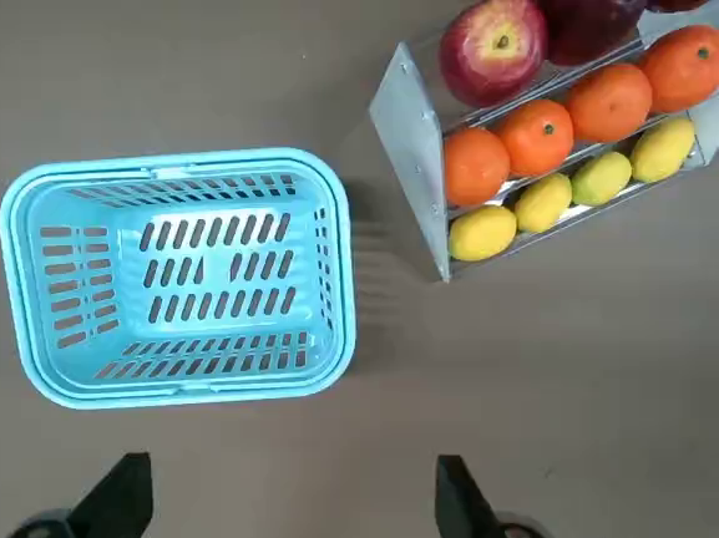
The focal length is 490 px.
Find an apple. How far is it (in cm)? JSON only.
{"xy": [492, 46], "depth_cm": 35.1}
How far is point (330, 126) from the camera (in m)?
0.600
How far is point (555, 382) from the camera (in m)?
0.656
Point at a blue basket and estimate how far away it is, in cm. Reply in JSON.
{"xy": [175, 279], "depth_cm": 62.7}
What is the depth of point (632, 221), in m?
0.623
